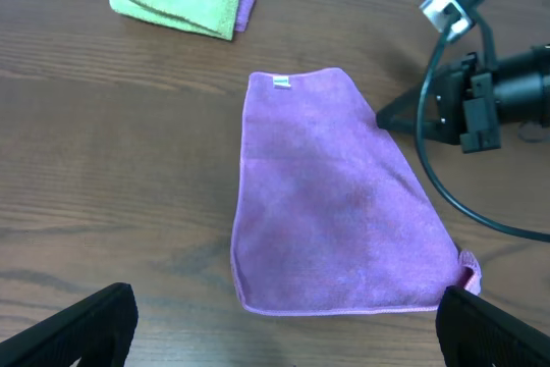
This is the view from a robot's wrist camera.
- In which direction and by how much should the end effector translate sideways to align with the lime-green cloth seen at x=205, y=16 (m)? Leave out the unit. Use signs: + is right.
= -0.100
- Relative to the TCP, is the lilac cloth seen at x=343, y=248 off to the right? Write 1 for yes and 0 for no.
= 1
- The lime-green cloth seen at x=205, y=16: how far in front of the fingers, along the direction the hand points (m)? Leave out the unit.
= 0.397
- how far ahead of the gripper tips is the lilac cloth seen at x=343, y=248 along its axis
(Unit: m) Leave out the unit.
= 0.213
- Vertically, in the gripper's view, how far is the lime-green cloth seen at x=205, y=16 from the jaws' center line (m)? Leave out the unit. Count down as positive.
= -0.079
